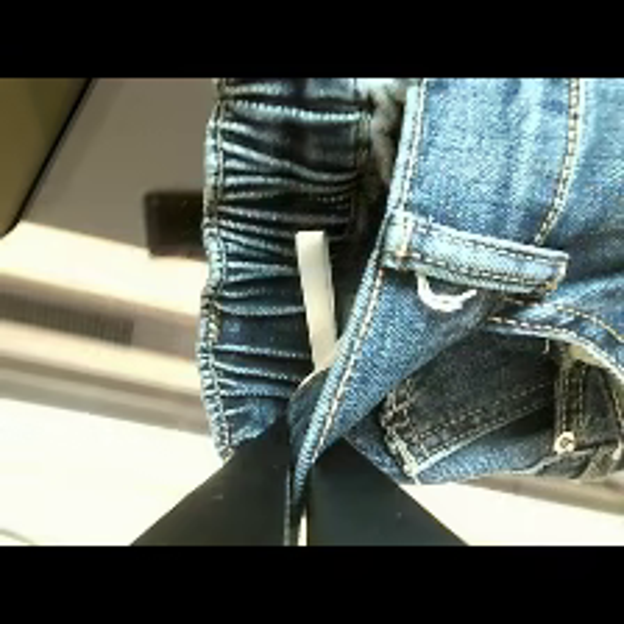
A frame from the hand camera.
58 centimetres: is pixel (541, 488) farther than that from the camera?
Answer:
No.
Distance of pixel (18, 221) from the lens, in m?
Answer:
0.237 metres.
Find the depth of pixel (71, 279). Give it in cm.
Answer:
24.5 centimetres.
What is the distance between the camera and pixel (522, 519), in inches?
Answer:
11.6 inches.
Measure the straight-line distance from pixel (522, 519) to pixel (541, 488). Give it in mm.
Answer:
17 millimetres.
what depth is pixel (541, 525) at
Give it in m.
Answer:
0.295 metres.
